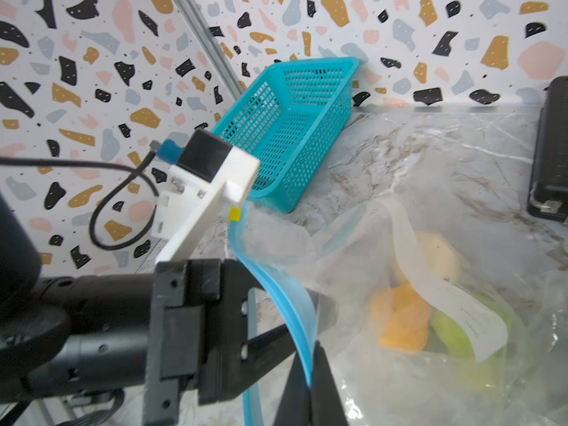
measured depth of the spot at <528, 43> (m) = 0.365
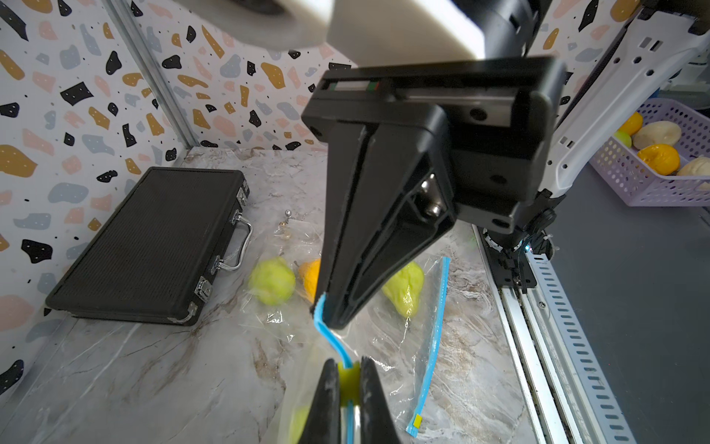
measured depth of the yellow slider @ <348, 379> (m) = 0.088
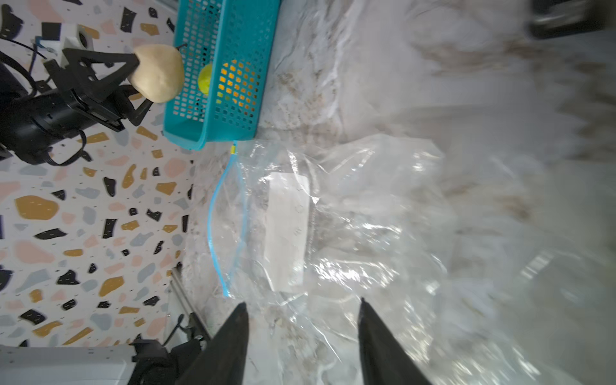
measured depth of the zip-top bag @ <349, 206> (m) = 0.258
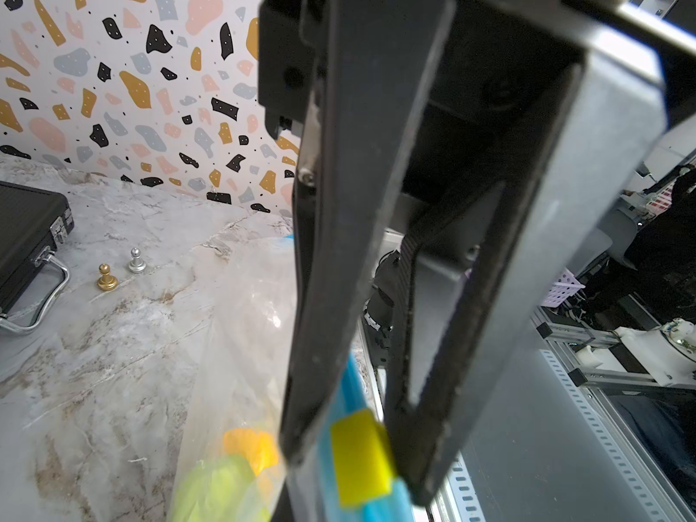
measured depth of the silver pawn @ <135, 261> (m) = 0.438
